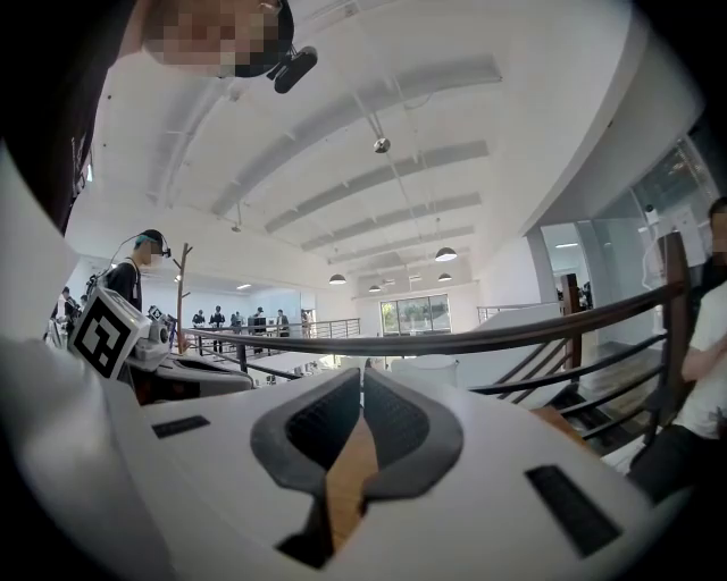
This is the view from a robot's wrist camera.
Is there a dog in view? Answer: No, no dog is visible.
Under 0.2 m from the camera, the spot near (427, 370)? Write 1 for yes and 0 for no. Answer: 0
Need the farther of the spot at (403, 225) and the spot at (310, 262) from the camera. Reply in plain English. Answer: I'd go with the spot at (310, 262).
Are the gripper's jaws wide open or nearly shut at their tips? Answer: Nearly shut at the tips.
Please report the distance between the lens and the spot at (243, 347). Reply in plain English. Answer: Its depth is about 1.23 m.
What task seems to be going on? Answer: Someone seems to be holding or setting up a hand-held gripper near a railing, with no object clearly being handled.
